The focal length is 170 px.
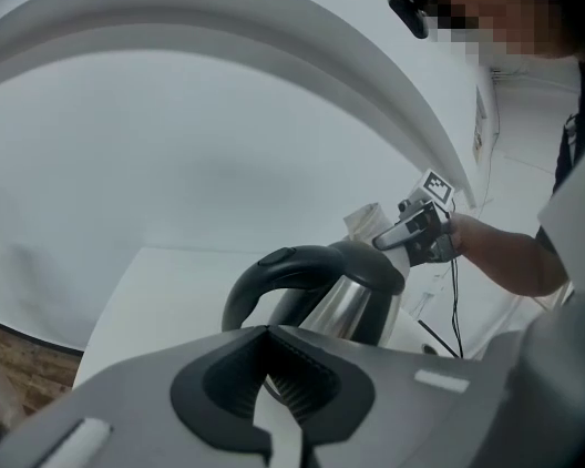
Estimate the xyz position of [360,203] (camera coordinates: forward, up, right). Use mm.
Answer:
(679, 127, 282)

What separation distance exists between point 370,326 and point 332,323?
3.8 cm

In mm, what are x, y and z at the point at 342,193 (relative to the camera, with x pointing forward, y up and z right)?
(619, 151, 189)

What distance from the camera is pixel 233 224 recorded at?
19.14 inches

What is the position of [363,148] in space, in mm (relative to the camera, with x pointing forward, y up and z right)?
(577, 317, 268)

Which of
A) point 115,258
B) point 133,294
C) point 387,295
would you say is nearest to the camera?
point 387,295

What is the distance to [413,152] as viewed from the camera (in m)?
0.71

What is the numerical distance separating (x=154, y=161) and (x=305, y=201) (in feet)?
1.50

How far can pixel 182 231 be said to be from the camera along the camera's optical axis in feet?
1.38

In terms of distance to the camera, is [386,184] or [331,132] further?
[386,184]

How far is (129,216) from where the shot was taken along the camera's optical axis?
1.094ft

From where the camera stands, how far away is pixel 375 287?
0.14 metres

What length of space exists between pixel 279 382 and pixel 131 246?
1.791 feet

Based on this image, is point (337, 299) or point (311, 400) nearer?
point (311, 400)

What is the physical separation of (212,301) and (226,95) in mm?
497

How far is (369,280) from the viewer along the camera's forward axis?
0.14 m

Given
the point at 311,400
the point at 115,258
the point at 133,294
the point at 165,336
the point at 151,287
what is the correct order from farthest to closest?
the point at 115,258, the point at 151,287, the point at 133,294, the point at 165,336, the point at 311,400

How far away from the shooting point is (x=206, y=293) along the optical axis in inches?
12.76

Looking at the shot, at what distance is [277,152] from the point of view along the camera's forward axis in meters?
0.46

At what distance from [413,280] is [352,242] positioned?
5.201 ft

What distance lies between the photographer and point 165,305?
251mm

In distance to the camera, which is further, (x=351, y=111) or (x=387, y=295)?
(x=351, y=111)

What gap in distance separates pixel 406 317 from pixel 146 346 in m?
0.67
